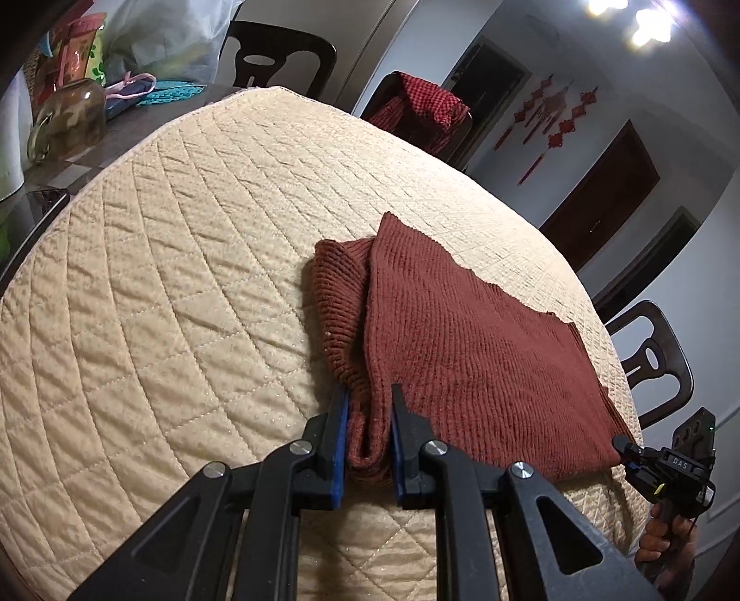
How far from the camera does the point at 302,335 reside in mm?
149

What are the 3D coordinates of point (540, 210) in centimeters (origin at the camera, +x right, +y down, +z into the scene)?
(153.4, -92.3, 202.9)

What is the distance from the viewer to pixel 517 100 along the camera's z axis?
2.283 m

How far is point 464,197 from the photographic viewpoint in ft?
1.526

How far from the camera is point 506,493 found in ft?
0.197

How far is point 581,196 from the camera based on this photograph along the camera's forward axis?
5.887 ft

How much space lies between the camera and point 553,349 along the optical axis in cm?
25.0

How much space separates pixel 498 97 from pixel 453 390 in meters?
3.865

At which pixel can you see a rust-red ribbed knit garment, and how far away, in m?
[463, 342], 0.175 m

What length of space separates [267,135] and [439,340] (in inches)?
12.34

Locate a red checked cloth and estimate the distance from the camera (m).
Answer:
(426,107), 0.793 m

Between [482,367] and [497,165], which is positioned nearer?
[482,367]

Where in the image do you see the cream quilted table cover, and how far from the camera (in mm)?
(162, 278), 126 mm

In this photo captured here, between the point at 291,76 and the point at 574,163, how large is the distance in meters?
2.374

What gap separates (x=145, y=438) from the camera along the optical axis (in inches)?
3.25

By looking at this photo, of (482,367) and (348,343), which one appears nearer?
(348,343)

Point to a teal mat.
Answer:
[171, 88]

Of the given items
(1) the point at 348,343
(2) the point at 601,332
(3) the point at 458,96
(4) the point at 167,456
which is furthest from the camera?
(3) the point at 458,96

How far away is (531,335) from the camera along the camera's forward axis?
0.245 metres

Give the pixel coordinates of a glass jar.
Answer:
(70, 120)

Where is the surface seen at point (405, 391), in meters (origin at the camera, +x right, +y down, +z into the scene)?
(0.020, 0.038, 0.139)

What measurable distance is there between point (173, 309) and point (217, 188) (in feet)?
0.394
